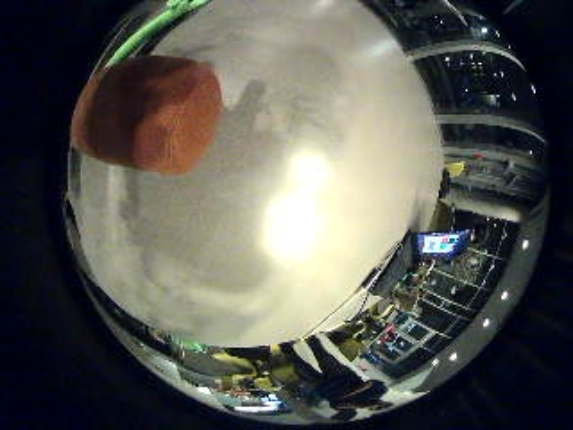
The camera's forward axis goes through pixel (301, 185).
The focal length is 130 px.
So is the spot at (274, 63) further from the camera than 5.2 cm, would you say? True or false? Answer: True.
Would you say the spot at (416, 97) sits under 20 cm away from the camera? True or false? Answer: False.
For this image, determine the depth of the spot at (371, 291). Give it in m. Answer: Its depth is about 0.318 m.
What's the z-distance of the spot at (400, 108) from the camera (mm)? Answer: The camera is 255 mm from the spot at (400, 108).
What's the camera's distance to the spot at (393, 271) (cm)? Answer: Roughly 36.8 cm.
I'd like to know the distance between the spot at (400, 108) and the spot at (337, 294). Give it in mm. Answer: The distance is about 463 mm.
